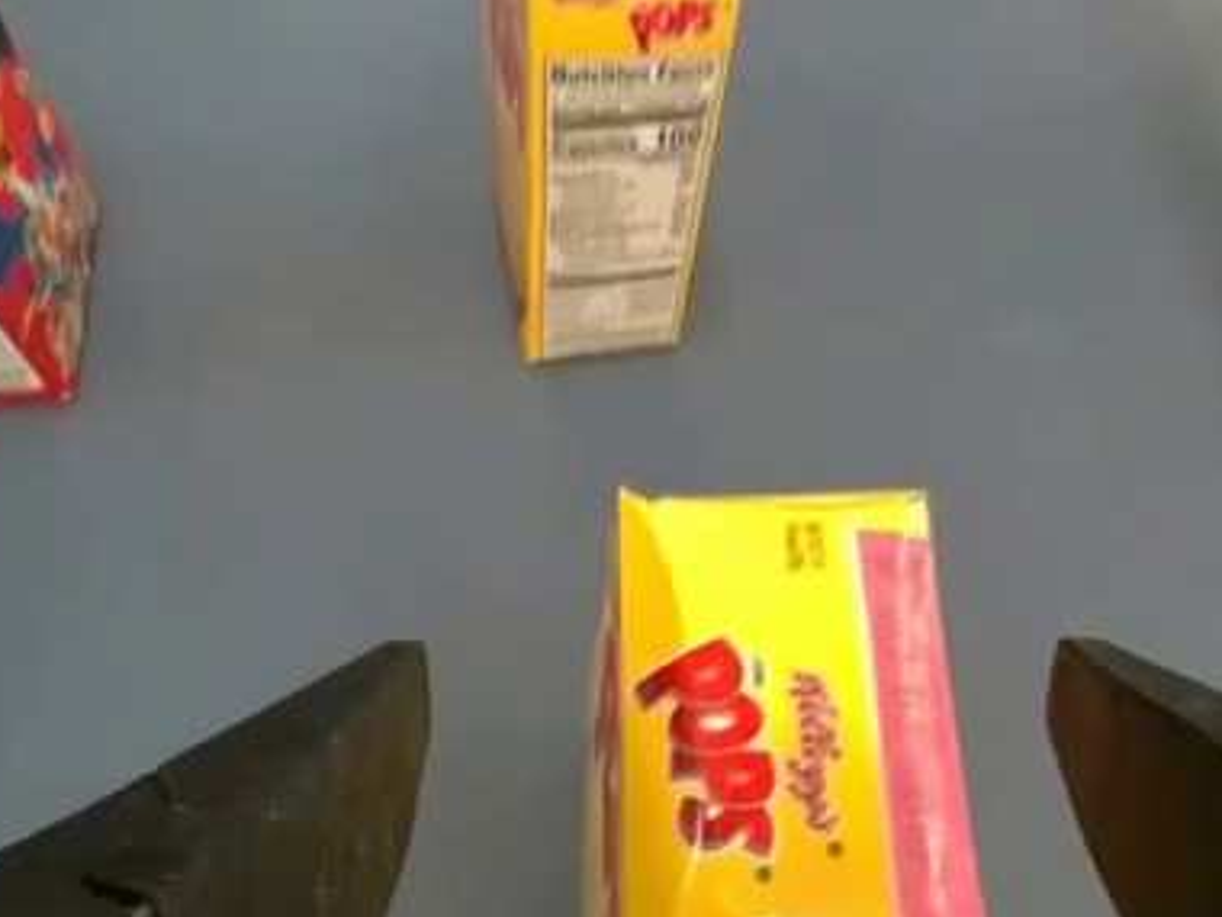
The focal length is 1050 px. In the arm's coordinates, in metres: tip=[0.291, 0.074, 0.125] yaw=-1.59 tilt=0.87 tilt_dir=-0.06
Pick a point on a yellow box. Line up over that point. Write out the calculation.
Yellow box: pixel (786, 789)
Going straight down, the gripper lands at: (749, 740)
Error right in the image ≈ 0.004 m
Error up in the image ≈ -0.006 m
Image right, in the arm's axes = (cos(yaw), sin(yaw)) = (cos(-1.59), sin(-1.59)) = (-0.019, -1.000)
Image up, in the arm's axes = (-sin(yaw), cos(yaw)) = (1.000, -0.019)
Move = error right × image right + error up × image up = 0.004 × (-0.019, -1.000) + (-0.006) × (1.000, -0.019) = (-0.006, -0.004) m
New position = tip + move = (0.291, 0.074) + (-0.006, -0.004) = (0.285, 0.070) m
Distance to move = √((-0.006)² + (-0.004)²) = 0.007 m
Lined up to begin with (within 0.02 m)? 0.007 < 0.02, so yes
